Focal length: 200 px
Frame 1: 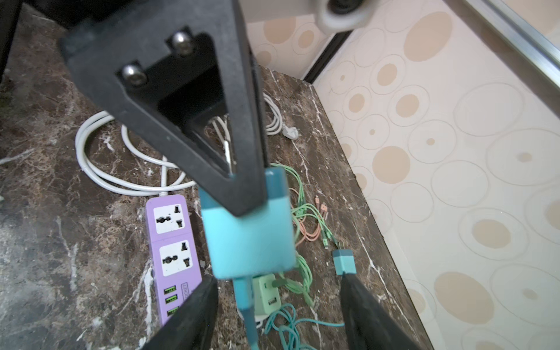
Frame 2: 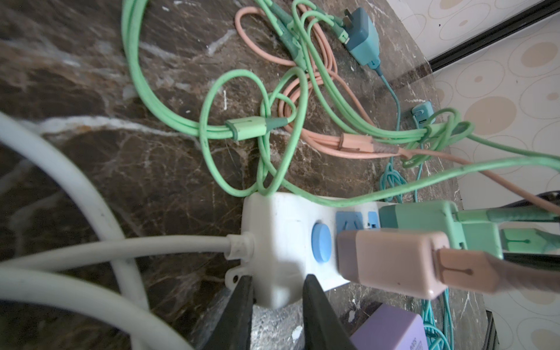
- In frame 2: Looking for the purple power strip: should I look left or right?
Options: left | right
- right
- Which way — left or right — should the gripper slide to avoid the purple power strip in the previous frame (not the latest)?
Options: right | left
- right
